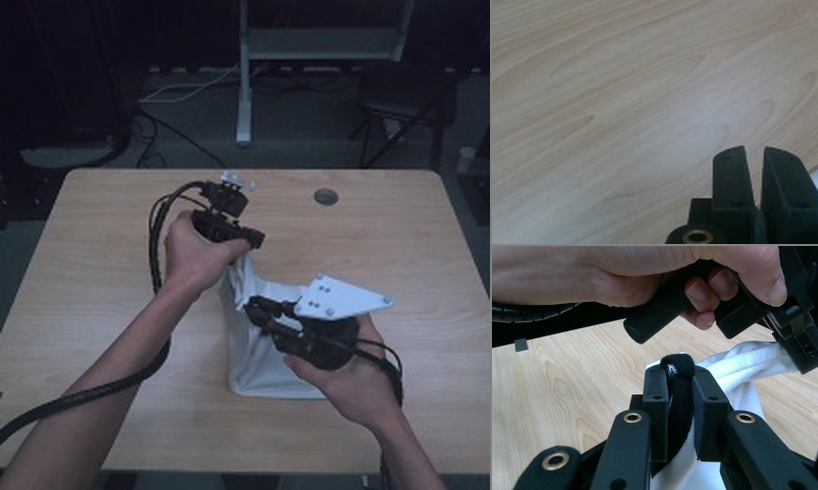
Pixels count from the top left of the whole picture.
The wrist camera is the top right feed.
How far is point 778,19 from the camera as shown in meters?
0.315

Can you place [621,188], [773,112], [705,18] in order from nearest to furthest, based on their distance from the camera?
[621,188]
[773,112]
[705,18]

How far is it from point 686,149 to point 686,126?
19 millimetres

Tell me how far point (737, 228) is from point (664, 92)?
0.209m

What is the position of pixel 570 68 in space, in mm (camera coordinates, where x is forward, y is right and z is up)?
(288, -60, 39)

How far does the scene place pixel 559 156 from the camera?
0.252 meters

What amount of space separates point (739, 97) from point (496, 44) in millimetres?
184

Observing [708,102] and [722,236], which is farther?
[708,102]

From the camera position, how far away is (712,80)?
0.283 meters

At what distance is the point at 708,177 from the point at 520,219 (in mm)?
117

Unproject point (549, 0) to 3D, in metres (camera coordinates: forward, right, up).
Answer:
(0.322, -0.083, 0.097)

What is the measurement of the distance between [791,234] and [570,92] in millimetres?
229

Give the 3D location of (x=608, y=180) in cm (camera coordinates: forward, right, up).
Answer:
(24.3, -2.9, -3.8)

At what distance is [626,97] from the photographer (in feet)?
0.903

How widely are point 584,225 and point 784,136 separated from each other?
149 mm

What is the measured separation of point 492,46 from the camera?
11.75 inches

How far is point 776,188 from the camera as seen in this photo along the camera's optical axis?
0.261ft

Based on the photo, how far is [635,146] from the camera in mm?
255

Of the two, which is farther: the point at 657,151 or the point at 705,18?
the point at 705,18

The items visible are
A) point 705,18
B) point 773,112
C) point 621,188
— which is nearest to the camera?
point 621,188

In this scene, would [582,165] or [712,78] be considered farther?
[712,78]

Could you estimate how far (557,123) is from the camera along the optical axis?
26.5 centimetres

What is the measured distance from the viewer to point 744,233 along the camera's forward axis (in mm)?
74
